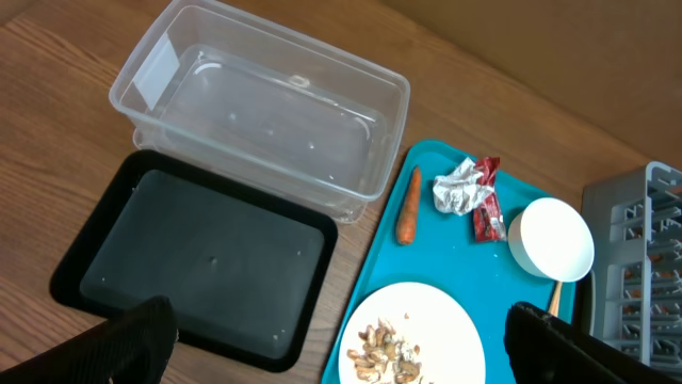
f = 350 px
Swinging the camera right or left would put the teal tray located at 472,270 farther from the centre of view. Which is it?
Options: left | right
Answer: left
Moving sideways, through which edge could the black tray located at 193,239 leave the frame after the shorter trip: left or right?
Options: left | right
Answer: left
